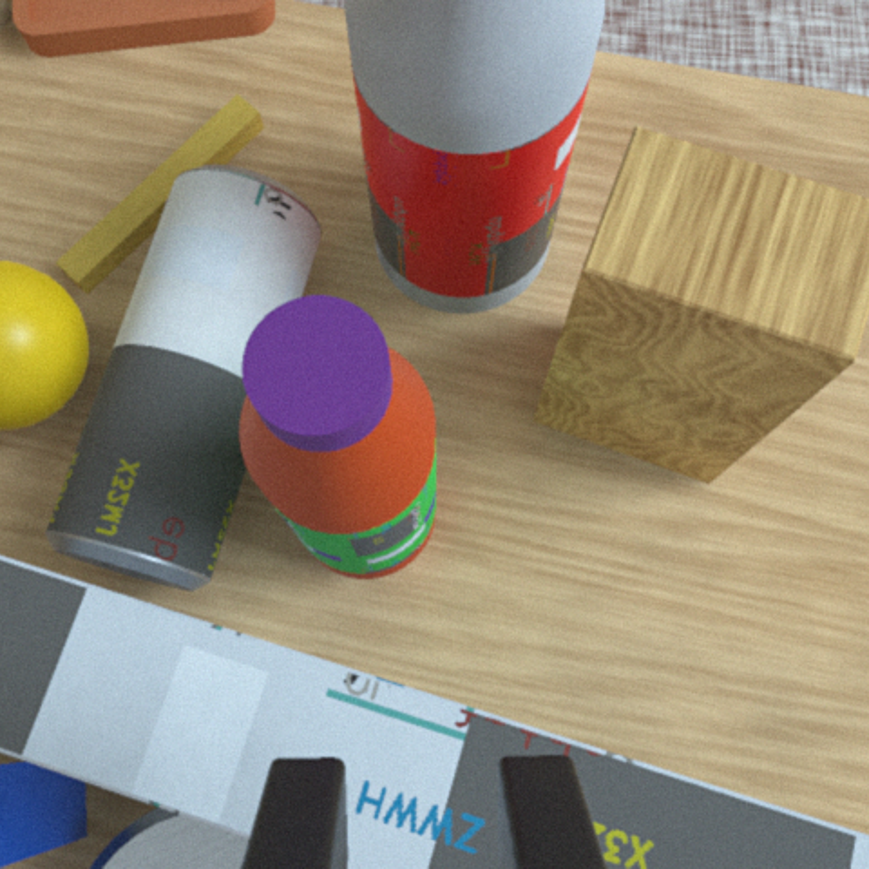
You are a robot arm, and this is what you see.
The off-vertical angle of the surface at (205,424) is 52 degrees.
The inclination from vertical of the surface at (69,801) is 0 degrees.
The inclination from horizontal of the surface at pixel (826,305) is 0 degrees.
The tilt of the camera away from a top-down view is 16 degrees.
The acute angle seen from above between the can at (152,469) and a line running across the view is 75 degrees.
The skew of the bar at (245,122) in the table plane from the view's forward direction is 43 degrees.
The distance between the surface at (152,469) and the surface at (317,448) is 11cm.
